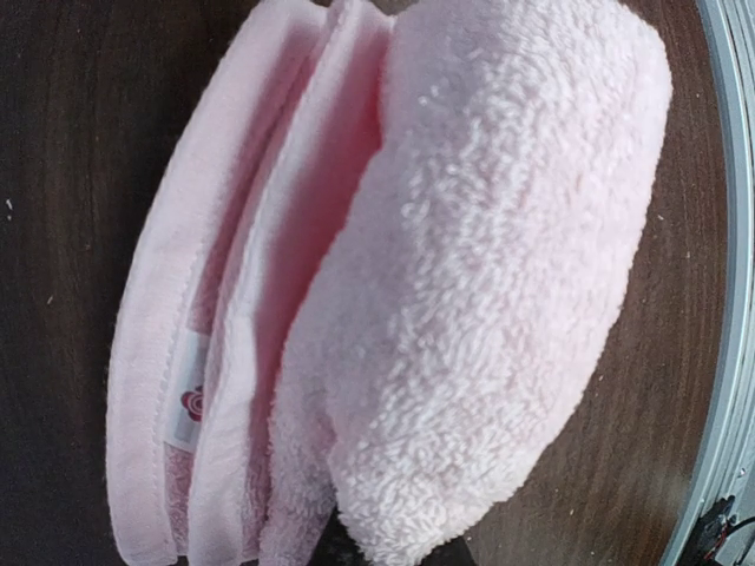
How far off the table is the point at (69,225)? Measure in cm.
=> 0.0 cm.
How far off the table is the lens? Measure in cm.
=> 10.1 cm.
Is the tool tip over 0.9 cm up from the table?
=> Yes.
